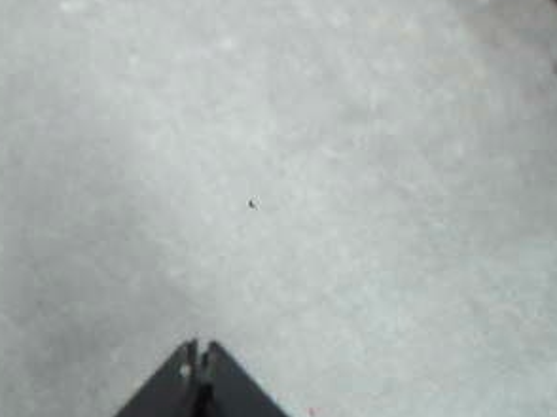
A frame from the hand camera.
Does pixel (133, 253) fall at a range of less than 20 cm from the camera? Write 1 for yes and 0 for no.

0

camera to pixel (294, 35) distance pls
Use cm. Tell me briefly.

Looking through the camera, pixel (294, 35) is about 50 cm away.

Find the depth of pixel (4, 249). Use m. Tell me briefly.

Seen from the camera, pixel (4, 249) lies at a depth of 0.43 m.

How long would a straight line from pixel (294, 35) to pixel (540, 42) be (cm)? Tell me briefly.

The direct distance between pixel (294, 35) and pixel (540, 42) works out to 14 cm.

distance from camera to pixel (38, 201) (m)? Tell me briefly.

Pixel (38, 201) is at a depth of 0.44 m.

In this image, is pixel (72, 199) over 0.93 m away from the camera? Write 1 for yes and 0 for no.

0

